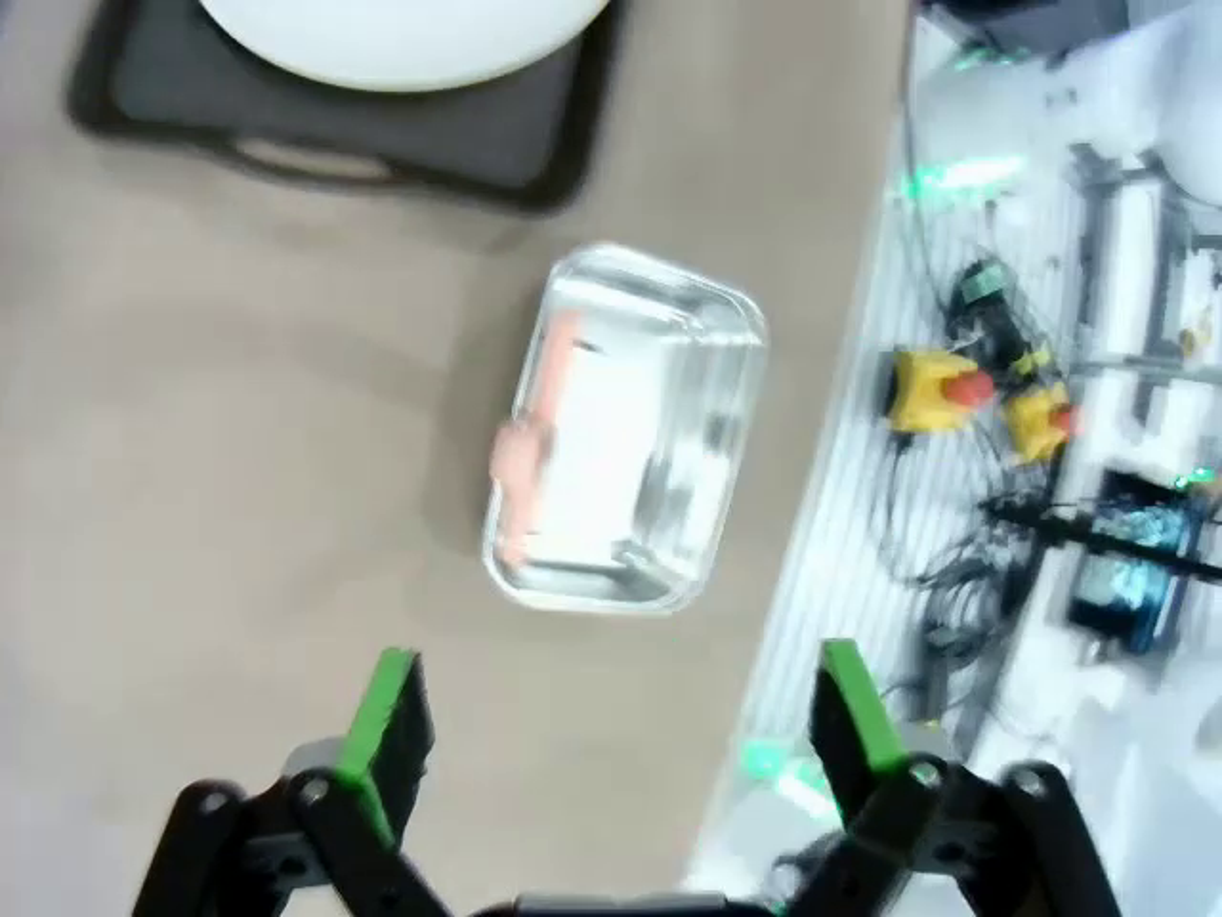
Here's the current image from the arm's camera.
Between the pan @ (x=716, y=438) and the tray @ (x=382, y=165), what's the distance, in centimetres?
23.8

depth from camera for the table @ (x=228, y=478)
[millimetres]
330

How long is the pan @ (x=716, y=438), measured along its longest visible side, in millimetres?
190

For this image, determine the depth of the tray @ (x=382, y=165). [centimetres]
32.8

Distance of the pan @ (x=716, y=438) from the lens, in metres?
0.393

